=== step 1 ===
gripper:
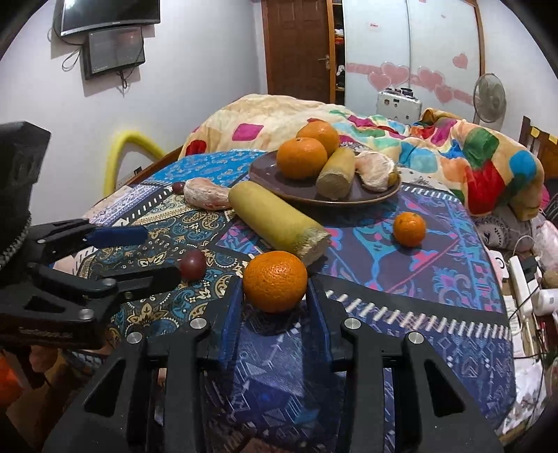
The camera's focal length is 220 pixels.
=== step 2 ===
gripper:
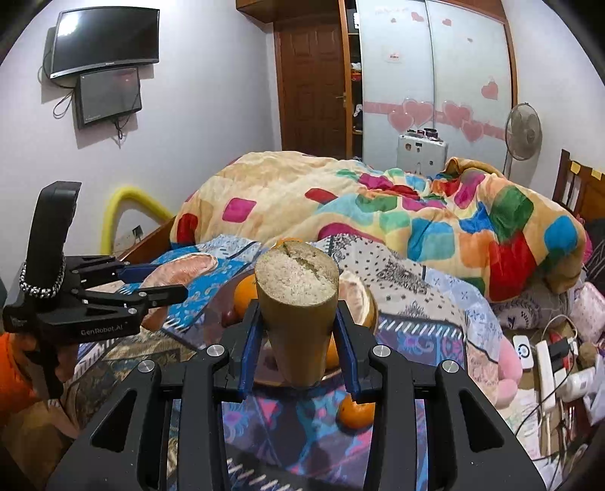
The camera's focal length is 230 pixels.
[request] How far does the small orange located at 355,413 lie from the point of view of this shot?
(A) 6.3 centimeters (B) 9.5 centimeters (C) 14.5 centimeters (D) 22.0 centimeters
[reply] (C)
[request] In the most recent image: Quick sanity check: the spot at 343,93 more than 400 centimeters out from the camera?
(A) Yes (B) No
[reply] (B)
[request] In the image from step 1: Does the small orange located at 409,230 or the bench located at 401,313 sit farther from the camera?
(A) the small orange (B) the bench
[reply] (A)
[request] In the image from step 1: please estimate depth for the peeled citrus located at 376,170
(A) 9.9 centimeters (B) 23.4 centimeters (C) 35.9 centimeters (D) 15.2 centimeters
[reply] (B)
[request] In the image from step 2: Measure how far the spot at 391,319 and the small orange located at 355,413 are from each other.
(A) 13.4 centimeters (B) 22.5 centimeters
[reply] (A)
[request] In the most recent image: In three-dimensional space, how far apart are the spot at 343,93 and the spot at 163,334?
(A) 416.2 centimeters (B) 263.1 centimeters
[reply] (B)
